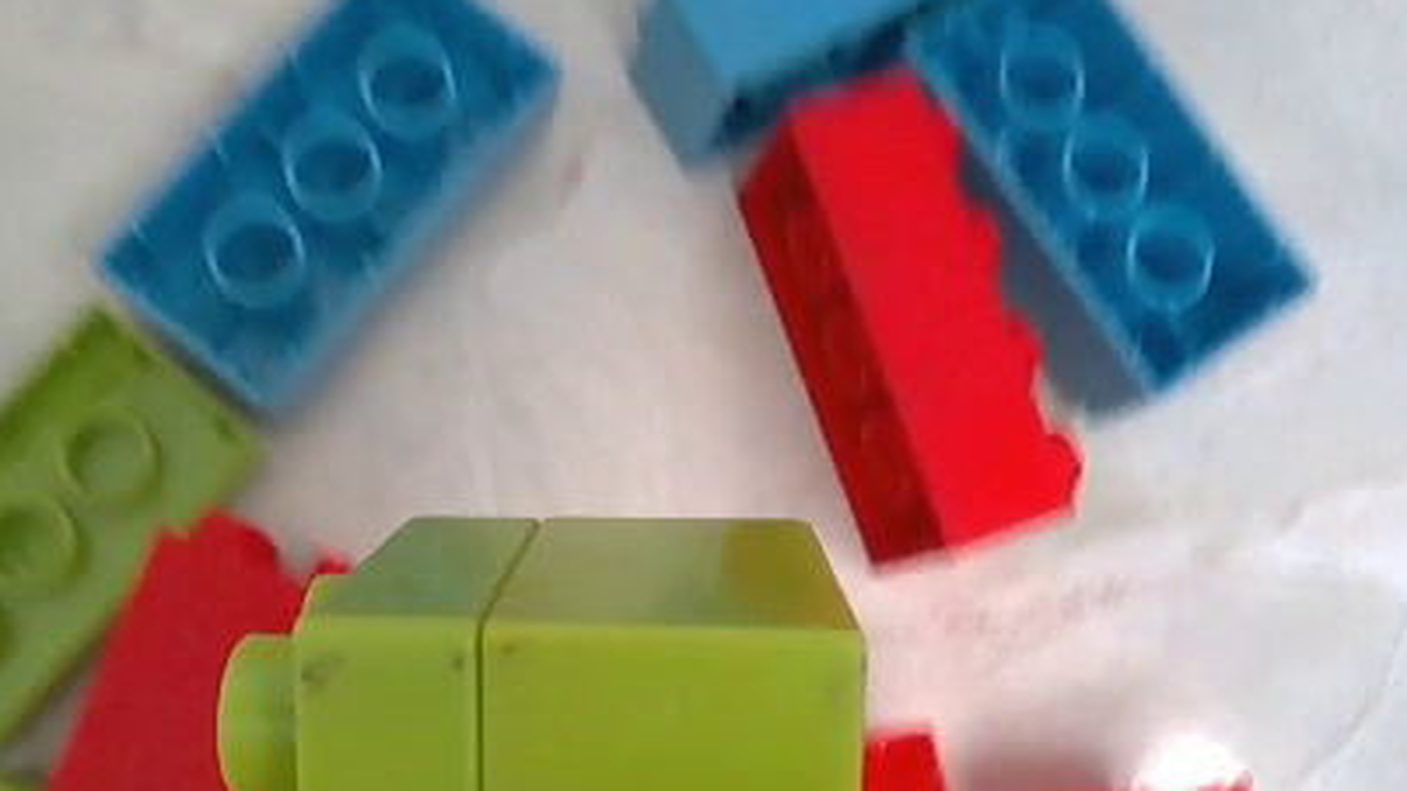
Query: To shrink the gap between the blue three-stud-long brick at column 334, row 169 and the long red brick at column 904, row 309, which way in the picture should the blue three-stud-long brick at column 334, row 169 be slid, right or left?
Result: right
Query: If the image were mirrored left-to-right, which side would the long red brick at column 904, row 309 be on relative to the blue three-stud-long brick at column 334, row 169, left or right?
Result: left
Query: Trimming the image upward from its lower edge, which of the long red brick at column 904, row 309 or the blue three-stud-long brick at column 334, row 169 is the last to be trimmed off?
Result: the blue three-stud-long brick
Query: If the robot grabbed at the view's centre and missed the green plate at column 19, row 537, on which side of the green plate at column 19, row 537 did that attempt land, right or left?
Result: right
